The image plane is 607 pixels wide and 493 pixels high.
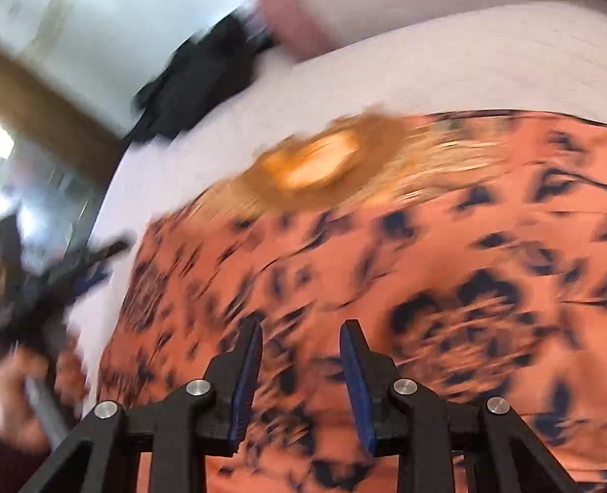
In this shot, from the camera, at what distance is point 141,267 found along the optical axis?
303 millimetres

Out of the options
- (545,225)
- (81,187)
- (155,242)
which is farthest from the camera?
(81,187)

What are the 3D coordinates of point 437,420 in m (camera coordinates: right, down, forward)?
(0.032, 0.042, 0.062)

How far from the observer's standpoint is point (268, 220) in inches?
8.51

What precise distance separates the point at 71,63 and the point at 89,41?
6.06 inches

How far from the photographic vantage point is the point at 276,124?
287 mm

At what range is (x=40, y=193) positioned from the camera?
70.5 cm

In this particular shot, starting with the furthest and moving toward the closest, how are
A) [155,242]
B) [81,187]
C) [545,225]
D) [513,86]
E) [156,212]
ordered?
[81,187]
[156,212]
[155,242]
[513,86]
[545,225]

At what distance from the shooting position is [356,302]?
15.0cm

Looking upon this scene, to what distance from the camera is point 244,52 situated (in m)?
0.366

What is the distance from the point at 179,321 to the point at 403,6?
0.381 meters

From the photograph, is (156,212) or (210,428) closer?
(210,428)

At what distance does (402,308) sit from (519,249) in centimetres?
6.0

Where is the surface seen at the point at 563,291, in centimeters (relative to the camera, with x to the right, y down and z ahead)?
(10.5, 1.8, 9.4)

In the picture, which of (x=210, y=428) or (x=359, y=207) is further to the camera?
(x=359, y=207)

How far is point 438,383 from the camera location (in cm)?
11.0

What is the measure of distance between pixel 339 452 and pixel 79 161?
107.8 centimetres

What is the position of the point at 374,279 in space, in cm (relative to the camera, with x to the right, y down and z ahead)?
(3.4, 1.6, 14.9)

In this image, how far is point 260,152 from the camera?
0.274 meters

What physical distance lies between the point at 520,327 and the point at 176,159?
42.3 cm

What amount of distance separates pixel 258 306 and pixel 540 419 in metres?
0.160

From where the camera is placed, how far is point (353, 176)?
0.187 m

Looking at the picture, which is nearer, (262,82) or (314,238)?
(314,238)
